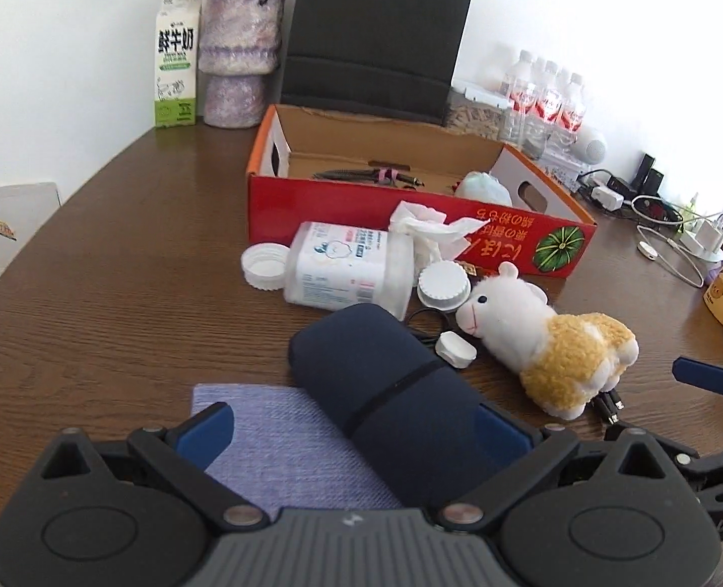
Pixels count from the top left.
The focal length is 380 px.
Depth to the tabletop near (105, 288), please. Tell me briefly.
24.4 centimeters.
Depth to the navy pouch near (387, 378), please. Tell me briefly.
18.6 centimeters.
Depth to point (499, 55), please. Tell me briefly.
57.2 centimeters.
